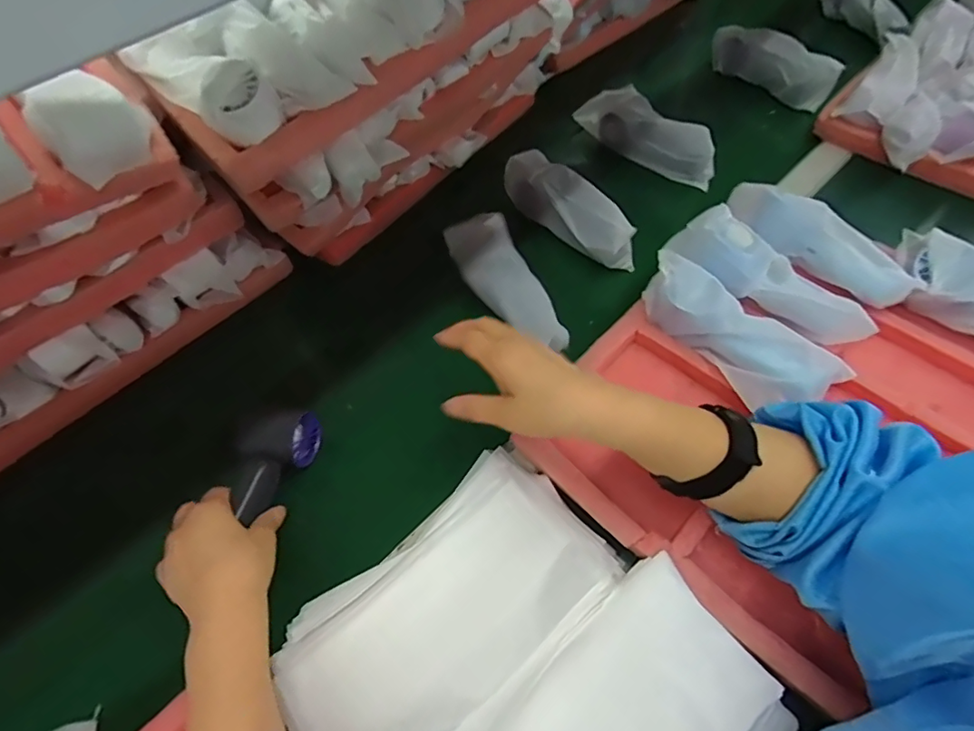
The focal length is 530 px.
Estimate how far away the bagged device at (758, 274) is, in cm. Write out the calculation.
Endpoints: (690, 221), (862, 339)
Real size ≈ 19.9 cm
Size in the image = √((862 - 690)² + (339 - 221)²) = 209 px
Distance from the camera = focal length · real size / size in the image = 530 · 19.9 / 209 = 50.5 cm
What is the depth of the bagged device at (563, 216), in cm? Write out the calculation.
Endpoints: (505, 165), (632, 250)
Real size ≈ 18.3 cm
Size in the image = √((632 - 505)² + (250 - 165)²) = 153 px
Distance from the camera = focal length · real size / size in the image = 530 · 18.3 / 153 = 63.4 cm
